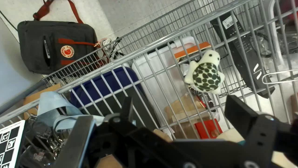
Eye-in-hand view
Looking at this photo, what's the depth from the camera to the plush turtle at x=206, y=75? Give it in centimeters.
~24.7 cm
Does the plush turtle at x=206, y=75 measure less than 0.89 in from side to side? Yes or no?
No
